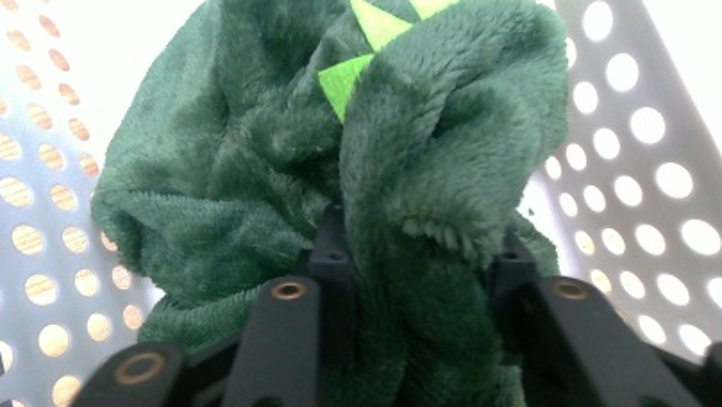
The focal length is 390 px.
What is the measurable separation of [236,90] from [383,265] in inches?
2.25

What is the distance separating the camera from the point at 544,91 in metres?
0.076

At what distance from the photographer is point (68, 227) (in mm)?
122

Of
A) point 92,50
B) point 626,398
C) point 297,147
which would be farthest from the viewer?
point 92,50

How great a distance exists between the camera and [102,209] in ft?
0.331

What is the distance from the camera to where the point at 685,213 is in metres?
0.089

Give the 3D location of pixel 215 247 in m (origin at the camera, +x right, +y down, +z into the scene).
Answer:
(-0.037, 0.011, 0.098)

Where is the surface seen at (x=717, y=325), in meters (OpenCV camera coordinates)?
(0.085, 0.029, 0.091)

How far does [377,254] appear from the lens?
0.080 m

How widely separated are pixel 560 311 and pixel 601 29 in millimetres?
71

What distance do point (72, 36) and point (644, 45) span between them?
0.194m

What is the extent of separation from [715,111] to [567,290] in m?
0.048

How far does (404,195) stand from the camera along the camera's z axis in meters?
0.076

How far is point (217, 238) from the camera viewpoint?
0.319 ft

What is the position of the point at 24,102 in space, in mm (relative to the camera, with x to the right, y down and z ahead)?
(-106, -32, 122)

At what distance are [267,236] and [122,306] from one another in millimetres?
74

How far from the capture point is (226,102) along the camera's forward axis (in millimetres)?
101

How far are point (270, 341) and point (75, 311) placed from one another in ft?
0.294

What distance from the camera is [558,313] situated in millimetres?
64

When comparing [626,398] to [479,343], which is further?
[479,343]

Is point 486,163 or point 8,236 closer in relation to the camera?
point 486,163

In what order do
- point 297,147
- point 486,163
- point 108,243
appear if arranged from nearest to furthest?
point 486,163
point 297,147
point 108,243

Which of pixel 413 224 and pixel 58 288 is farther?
pixel 58 288
